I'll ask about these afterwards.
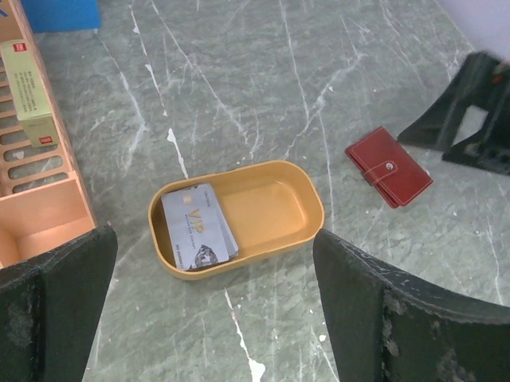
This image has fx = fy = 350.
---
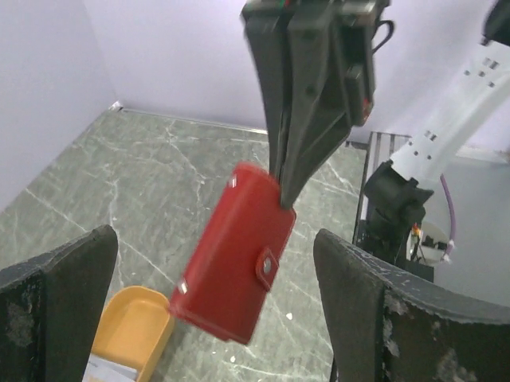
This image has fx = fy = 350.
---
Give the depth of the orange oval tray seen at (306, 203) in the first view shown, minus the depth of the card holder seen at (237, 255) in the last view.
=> 20.0cm.
